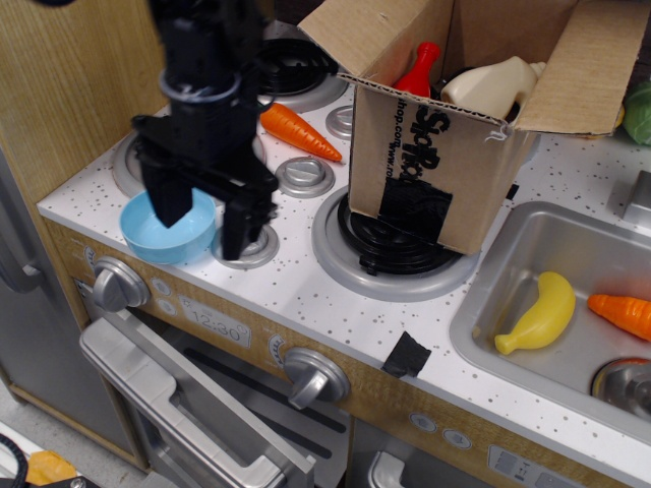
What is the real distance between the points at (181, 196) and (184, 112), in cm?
9.0
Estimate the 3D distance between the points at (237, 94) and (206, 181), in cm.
5.7
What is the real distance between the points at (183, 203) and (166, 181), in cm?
3.1
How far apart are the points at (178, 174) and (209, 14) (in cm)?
10.6
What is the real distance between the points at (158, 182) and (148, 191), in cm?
1.4
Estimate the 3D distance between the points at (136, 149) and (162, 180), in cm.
2.5
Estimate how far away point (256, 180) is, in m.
0.336
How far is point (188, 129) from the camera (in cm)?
33.0
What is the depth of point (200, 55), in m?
0.295
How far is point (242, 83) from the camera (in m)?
0.329
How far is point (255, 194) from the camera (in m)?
0.346
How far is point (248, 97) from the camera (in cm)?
34.1
